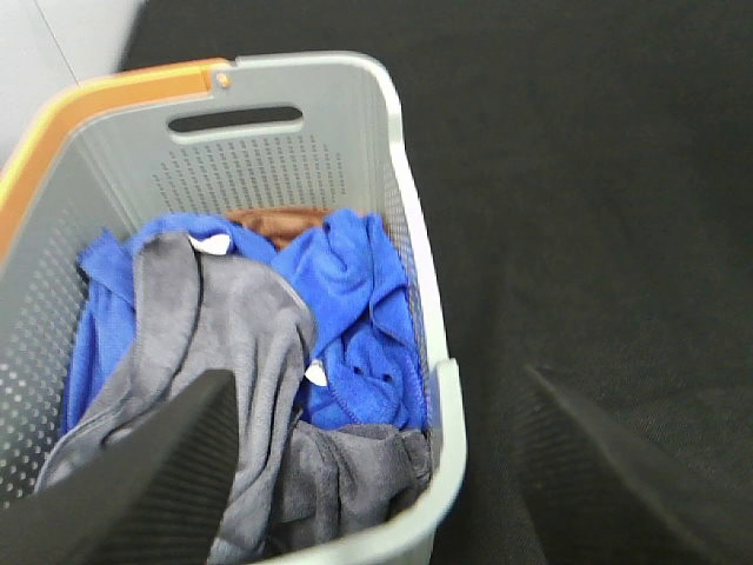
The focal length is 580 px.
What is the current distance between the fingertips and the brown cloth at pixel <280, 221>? About 44.3 cm.
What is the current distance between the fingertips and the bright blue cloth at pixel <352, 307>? About 32.2 cm.
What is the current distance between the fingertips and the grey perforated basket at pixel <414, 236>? About 24.9 cm.
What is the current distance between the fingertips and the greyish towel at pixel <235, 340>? About 30.4 cm.
